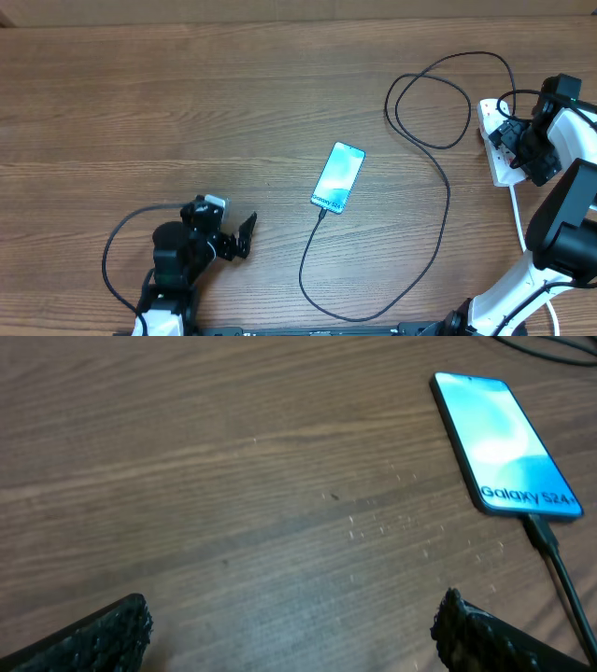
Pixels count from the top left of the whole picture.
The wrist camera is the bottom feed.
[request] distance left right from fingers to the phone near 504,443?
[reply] Right by 6.4 inches
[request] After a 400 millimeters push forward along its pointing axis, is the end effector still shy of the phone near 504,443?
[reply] No
